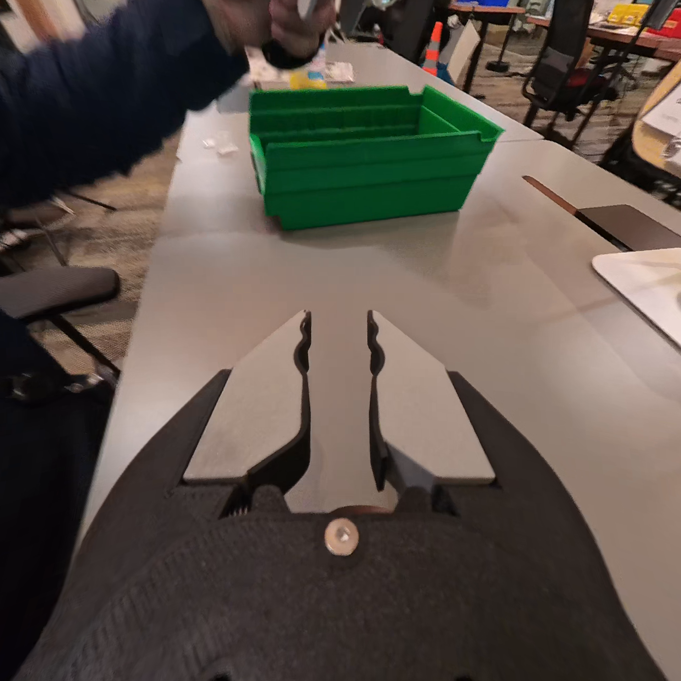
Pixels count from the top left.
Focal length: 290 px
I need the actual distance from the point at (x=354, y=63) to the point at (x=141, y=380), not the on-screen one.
About 1335 mm, straight-line.
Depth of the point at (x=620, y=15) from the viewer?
Its depth is about 1950 mm.
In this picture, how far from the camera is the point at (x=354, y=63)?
Depth: 1042 mm.
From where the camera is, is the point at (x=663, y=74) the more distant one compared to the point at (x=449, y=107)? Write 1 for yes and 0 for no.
1
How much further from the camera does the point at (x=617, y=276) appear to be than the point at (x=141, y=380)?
Roughly 95 mm farther from the camera.
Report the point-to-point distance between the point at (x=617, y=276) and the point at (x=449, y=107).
That's roughly 322 mm.
